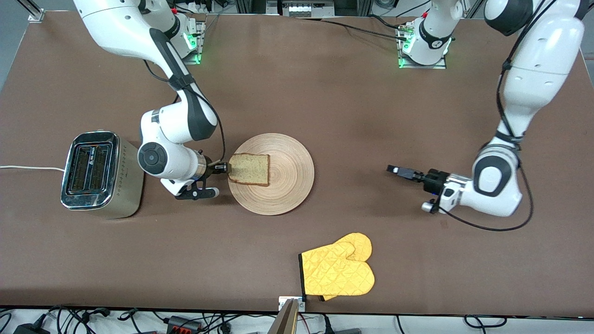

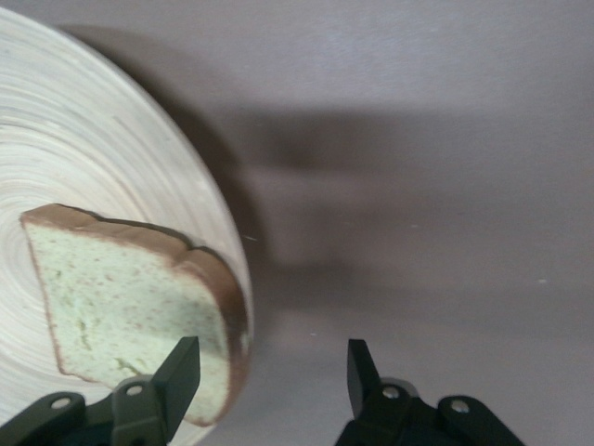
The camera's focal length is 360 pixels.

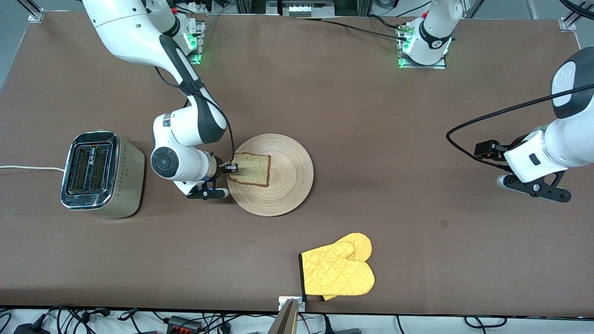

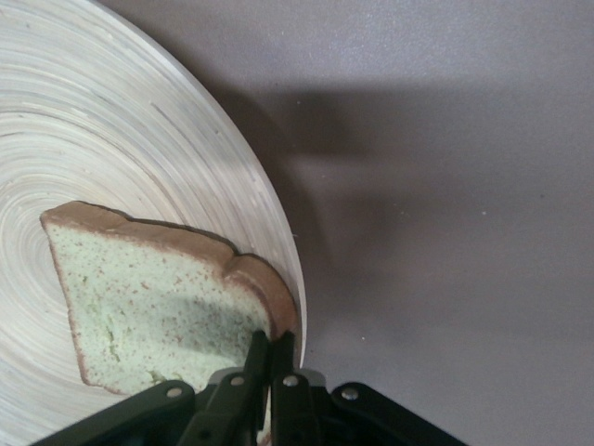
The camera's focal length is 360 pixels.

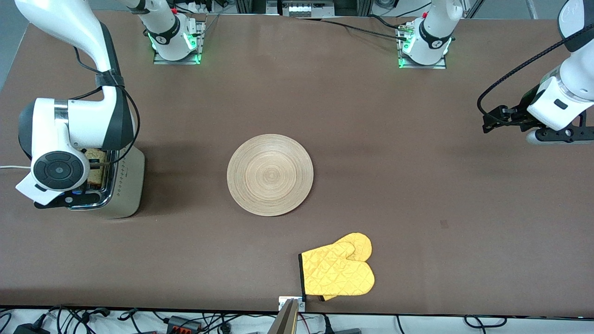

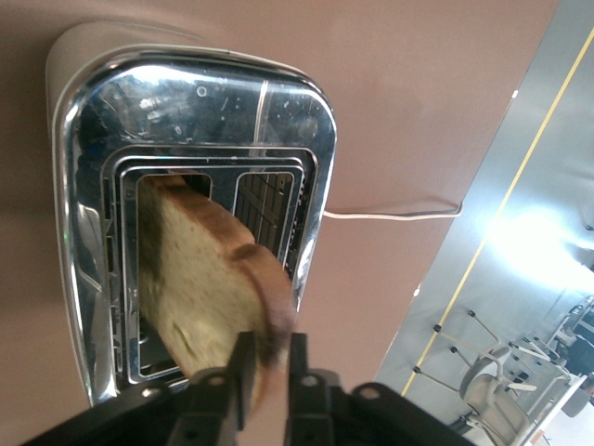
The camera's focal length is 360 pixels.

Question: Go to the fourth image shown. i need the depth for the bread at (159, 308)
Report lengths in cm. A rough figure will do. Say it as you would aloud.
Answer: Seventeen centimetres

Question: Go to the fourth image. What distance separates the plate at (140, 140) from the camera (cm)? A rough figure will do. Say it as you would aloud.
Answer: Sixteen centimetres

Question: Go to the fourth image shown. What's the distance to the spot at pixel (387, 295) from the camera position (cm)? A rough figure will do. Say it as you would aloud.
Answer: Twenty centimetres

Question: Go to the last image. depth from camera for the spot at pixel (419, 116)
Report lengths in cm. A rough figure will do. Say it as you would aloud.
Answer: Fifty-two centimetres

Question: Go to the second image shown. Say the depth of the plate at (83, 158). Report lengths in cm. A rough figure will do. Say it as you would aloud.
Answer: Twenty centimetres

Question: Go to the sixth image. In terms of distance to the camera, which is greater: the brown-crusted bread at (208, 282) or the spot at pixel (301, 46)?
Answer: The spot at pixel (301, 46)

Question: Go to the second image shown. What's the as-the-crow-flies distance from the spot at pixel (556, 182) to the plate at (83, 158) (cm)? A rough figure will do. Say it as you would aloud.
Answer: Twenty-five centimetres

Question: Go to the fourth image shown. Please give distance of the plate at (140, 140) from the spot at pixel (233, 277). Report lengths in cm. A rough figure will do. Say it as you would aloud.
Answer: Eight centimetres

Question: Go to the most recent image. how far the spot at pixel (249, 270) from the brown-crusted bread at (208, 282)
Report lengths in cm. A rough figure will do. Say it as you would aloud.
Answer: Three centimetres

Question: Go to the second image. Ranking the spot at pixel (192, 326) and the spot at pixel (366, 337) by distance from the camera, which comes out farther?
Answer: The spot at pixel (366, 337)

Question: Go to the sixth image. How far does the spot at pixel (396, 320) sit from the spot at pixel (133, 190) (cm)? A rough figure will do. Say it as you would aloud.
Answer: Seventy-two centimetres

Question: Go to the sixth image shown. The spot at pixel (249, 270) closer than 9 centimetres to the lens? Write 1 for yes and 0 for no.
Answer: 0

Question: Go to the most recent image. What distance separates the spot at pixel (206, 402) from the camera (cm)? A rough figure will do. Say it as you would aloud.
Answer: Eleven centimetres

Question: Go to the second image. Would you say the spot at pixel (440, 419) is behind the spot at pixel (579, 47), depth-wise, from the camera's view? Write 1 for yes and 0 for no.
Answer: 0

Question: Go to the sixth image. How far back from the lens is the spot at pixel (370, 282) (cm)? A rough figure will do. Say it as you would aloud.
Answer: Sixty-six centimetres

